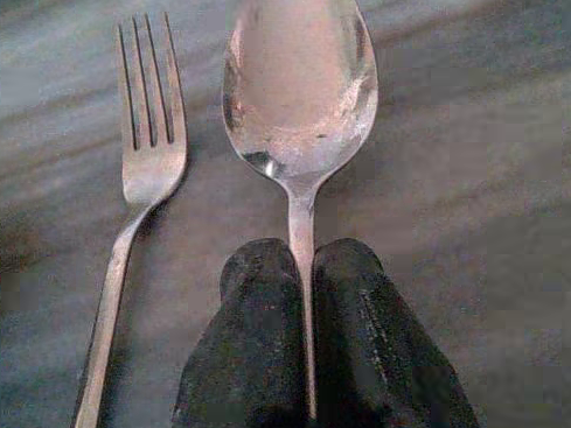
* **estimated 3D distance, the spoon @ (298, 78) to the point at (338, 190):** 1.2 inches
* **3D distance between the point at (362, 196) and the point at (568, 349):** 2.0 inches
* **farther from lens, the point at (568, 349) or the spoon @ (298, 78):** The spoon @ (298, 78)
* **the point at (338, 190) depth estimate:** 4.6 inches
* **range the point at (133, 370) to the point at (11, 265):** 2.2 inches
* **farther item, the point at (133, 370) vs the point at (11, 265):** The point at (11, 265)
* **the point at (416, 254) depth estimate:** 3.9 inches
* **the point at (362, 196)/the point at (44, 9) farther from lens:** The point at (44, 9)
